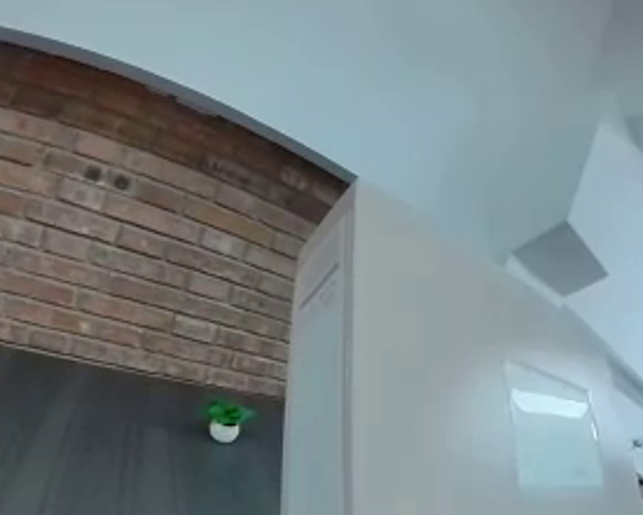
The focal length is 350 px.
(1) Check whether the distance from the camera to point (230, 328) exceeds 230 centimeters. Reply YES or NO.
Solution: NO
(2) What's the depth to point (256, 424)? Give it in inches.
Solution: 32 inches
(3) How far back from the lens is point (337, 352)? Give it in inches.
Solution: 4 inches
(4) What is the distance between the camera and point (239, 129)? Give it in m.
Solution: 0.94 meters
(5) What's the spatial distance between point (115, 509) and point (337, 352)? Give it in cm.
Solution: 52 centimeters
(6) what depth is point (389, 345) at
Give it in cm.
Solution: 10 centimeters
